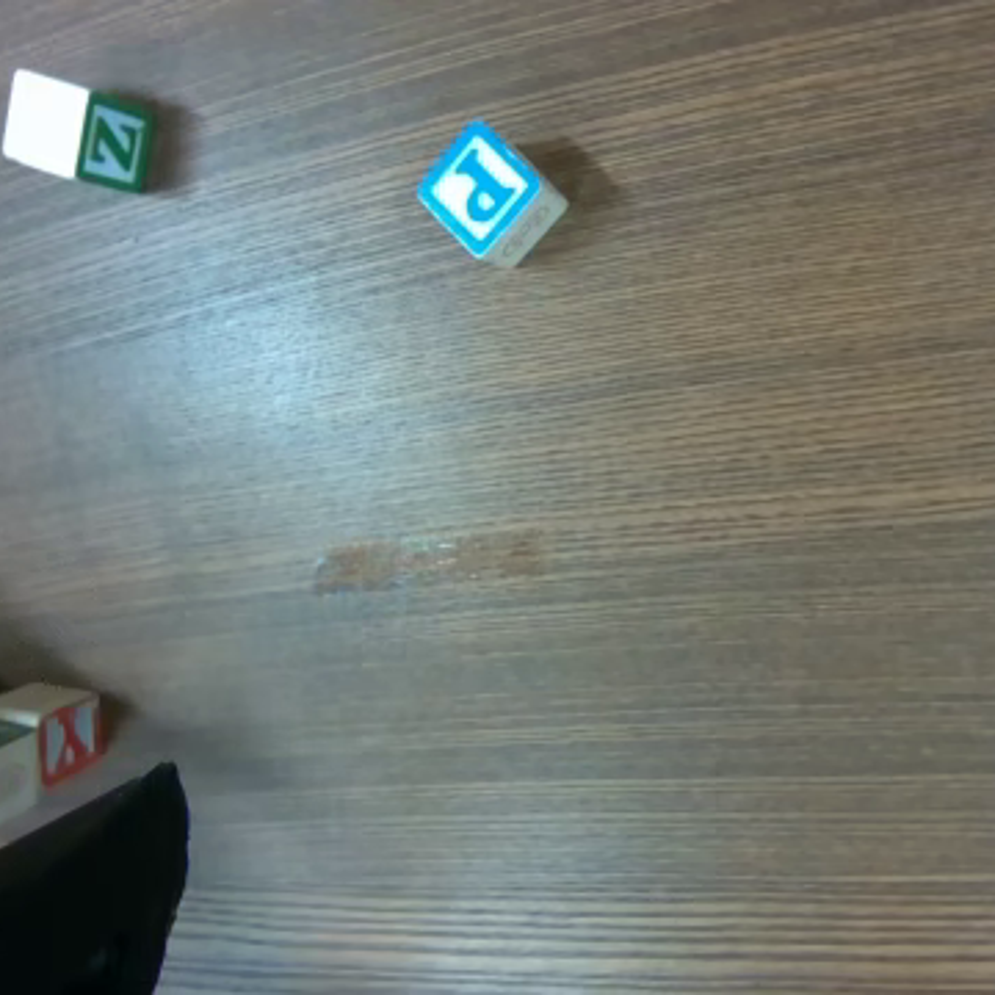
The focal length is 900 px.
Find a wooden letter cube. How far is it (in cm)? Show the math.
Location: (53, 708)
Edge pixels: (22, 689), (90, 762)
Span in pixels = √((90 - 22)² + (762 - 689)²) = 100 px
Physical span ≈ 3.9 cm
Depth = focal length × physical span / span in pixels = 900 × 3.9 / 100 = 35.1 cm
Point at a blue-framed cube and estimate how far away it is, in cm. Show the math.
Location: (490, 194)
Edge pixels: (446, 155), (534, 243)
Span in pixels = √((534 - 446)² + (243 - 155)²) = 124 px
Physical span ≈ 3.7 cm
Depth = focal length × physical span / span in pixels = 900 × 3.7 / 124 = 26.9 cm
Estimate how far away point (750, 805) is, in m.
0.305
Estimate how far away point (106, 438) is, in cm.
34.3
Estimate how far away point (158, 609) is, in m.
0.349
